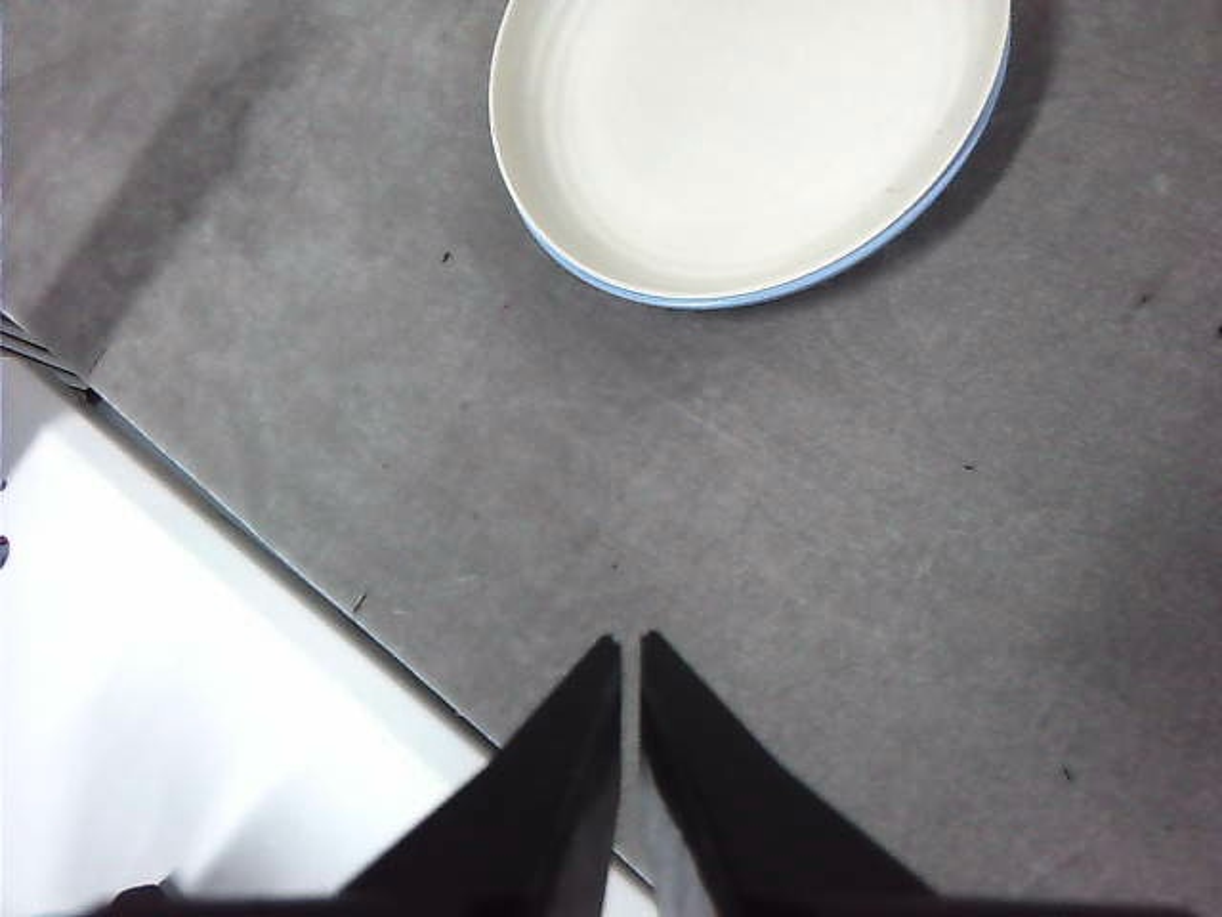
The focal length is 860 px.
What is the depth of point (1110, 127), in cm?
30.3
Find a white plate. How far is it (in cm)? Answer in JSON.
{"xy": [707, 153], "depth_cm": 35.4}
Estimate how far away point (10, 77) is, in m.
0.557
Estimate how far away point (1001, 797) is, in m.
0.266
